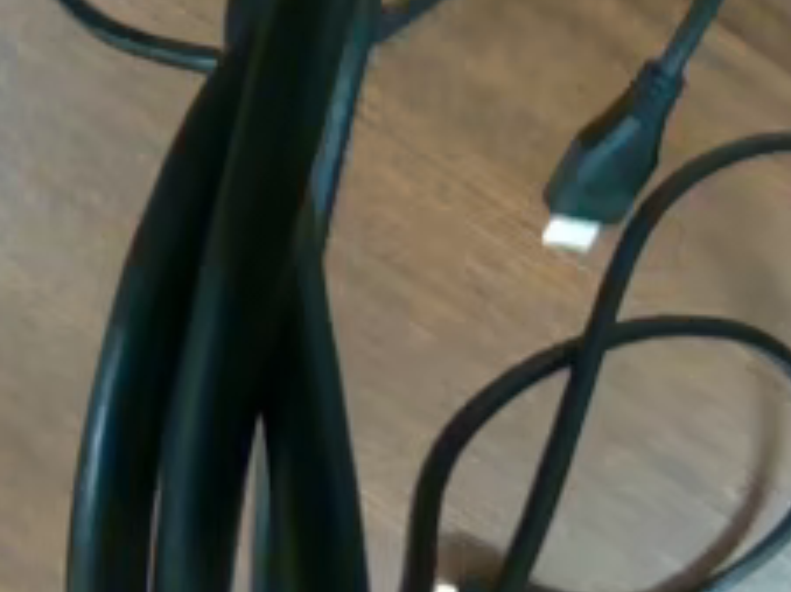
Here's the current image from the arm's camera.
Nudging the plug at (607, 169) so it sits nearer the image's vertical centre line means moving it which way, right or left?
left
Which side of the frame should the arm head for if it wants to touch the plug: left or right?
right
